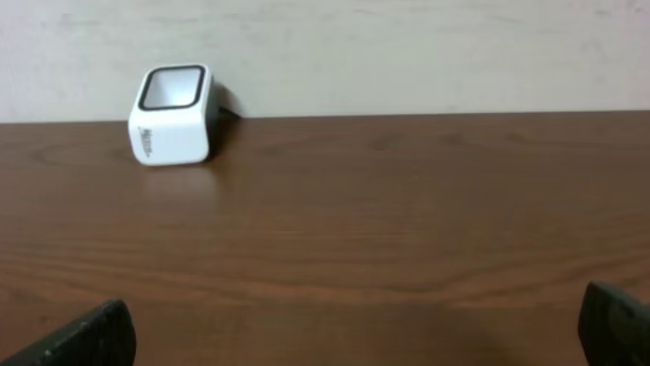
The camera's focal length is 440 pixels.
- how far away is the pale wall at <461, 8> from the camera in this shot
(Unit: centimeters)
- About 51.4 cm from the camera.
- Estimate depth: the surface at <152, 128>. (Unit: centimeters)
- Estimated at 49.0 cm.
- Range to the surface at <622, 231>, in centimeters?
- Roughly 35.4 cm.
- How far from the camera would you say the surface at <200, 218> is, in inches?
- Its depth is about 16.7 in.
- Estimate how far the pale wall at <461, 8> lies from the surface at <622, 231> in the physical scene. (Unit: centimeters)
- My estimate is 30.8 cm.
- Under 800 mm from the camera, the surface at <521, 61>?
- yes
